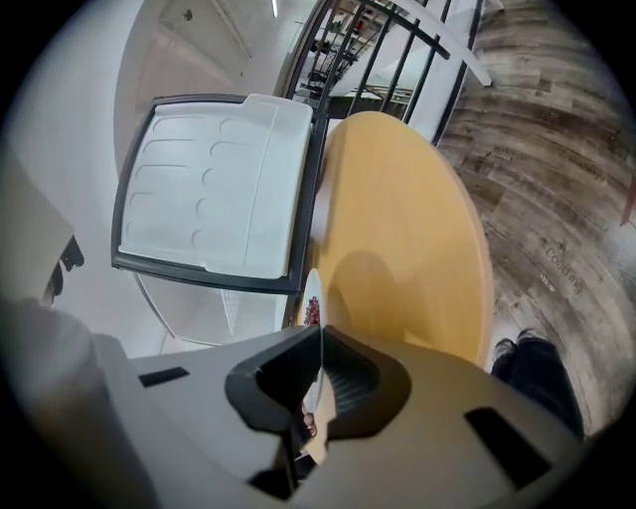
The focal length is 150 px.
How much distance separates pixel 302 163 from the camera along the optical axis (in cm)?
22.2

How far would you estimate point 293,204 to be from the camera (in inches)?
8.96

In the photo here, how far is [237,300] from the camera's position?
2.017ft

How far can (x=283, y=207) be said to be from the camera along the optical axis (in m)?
0.233

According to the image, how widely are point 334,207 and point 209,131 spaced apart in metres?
0.299

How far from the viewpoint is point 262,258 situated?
9.15 inches

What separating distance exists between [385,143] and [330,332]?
0.626ft

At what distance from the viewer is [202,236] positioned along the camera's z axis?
0.229 m

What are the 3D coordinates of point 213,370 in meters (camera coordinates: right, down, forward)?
(-0.044, 0.048, 0.044)

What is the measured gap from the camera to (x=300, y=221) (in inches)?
10.71

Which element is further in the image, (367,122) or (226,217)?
(226,217)

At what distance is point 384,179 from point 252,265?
0.220 metres

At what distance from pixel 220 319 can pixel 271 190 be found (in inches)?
23.09

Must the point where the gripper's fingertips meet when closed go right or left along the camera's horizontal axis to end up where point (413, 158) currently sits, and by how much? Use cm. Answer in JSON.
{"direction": "right", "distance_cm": 8.2}

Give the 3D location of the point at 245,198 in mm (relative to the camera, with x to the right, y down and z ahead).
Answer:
(-133, -96, 240)

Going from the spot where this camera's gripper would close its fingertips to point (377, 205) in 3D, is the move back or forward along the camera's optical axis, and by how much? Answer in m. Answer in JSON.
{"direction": "forward", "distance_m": 0.037}

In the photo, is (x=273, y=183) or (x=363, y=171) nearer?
(x=363, y=171)

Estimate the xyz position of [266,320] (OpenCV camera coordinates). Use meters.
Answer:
(-0.234, 0.288, 0.588)

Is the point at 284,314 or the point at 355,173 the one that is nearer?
the point at 355,173

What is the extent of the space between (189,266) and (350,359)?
0.301 m

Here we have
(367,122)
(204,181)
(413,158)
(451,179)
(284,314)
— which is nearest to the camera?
(451,179)

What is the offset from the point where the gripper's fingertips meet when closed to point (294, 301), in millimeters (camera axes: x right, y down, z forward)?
(-66, 79, 286)

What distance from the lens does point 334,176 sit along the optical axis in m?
0.271

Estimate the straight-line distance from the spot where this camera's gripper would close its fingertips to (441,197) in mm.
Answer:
126

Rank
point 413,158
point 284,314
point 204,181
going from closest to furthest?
point 413,158 < point 204,181 < point 284,314

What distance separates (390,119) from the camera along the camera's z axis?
0.127m

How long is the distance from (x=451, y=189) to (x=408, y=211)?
36 mm
